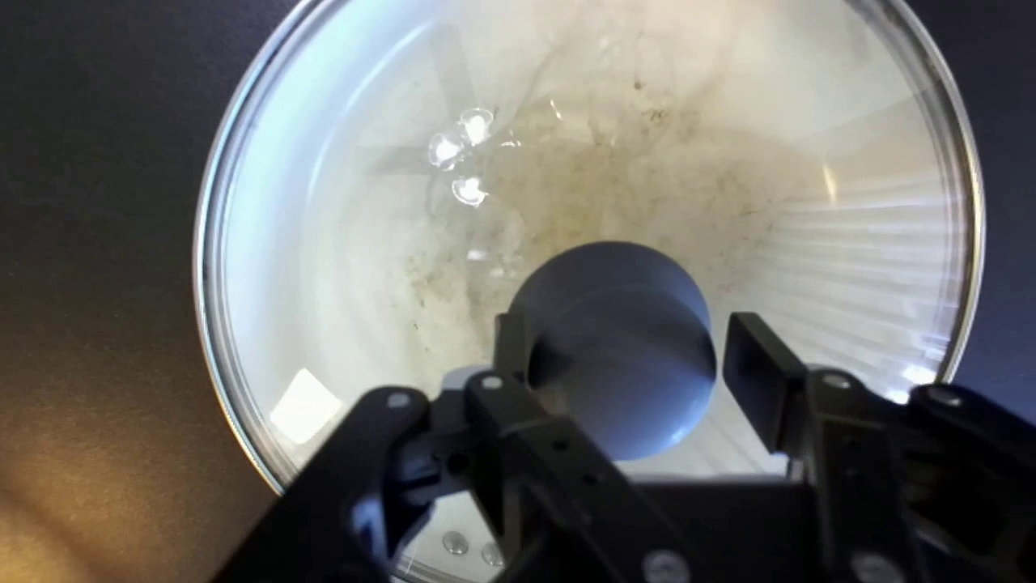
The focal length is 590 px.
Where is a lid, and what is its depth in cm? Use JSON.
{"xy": [458, 136], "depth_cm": 26.1}
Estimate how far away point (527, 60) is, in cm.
25.1
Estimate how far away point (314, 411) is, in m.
0.28
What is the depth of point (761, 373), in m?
0.14
